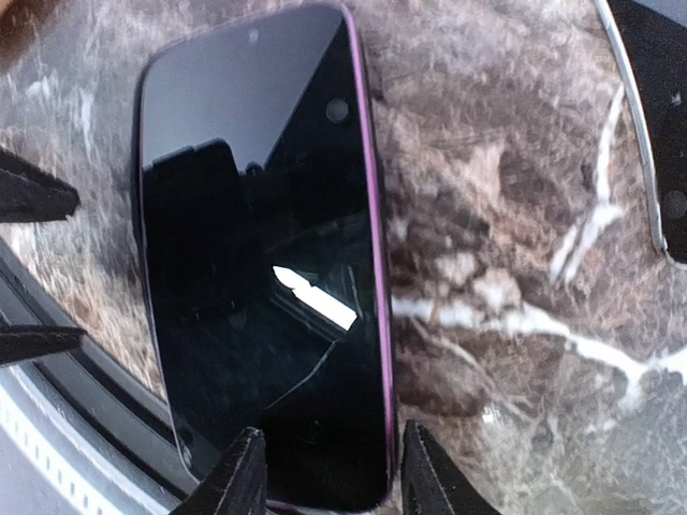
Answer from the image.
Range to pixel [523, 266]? About 3.8 inches.
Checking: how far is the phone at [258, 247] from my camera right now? Maybe 3.6 inches.
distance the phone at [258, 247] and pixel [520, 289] That's roughly 2.9 inches.
